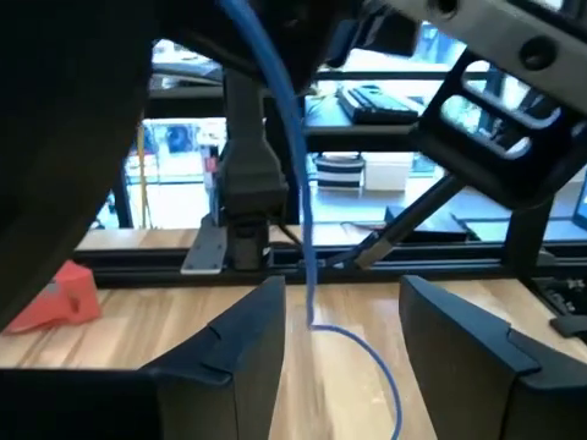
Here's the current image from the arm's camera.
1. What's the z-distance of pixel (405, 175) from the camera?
Roughly 3.091 meters
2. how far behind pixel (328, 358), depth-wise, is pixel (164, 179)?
Roughly 2.936 meters
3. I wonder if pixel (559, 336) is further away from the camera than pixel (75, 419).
Yep
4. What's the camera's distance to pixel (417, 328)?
Roughly 0.086 meters
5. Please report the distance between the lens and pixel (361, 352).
Roughly 0.400 meters
